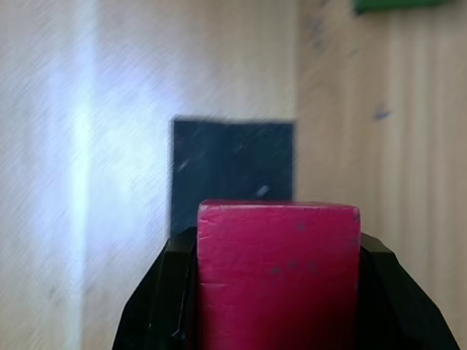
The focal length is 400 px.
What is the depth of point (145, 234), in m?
0.151
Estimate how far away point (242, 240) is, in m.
0.098
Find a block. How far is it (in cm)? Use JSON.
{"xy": [277, 280], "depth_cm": 9.8}
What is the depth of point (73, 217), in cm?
15.0
